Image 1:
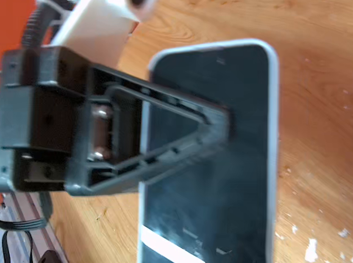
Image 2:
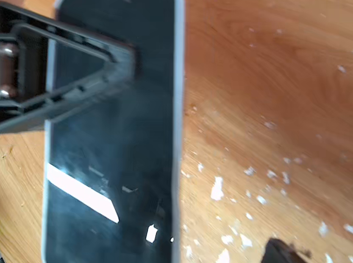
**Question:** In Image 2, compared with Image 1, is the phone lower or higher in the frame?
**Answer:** higher

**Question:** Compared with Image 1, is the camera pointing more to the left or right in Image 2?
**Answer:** right

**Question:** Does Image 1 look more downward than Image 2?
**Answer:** no

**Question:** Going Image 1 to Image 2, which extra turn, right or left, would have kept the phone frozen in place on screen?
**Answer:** left

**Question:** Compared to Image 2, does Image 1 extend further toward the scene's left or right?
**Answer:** left

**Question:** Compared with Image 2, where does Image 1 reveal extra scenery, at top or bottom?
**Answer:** top

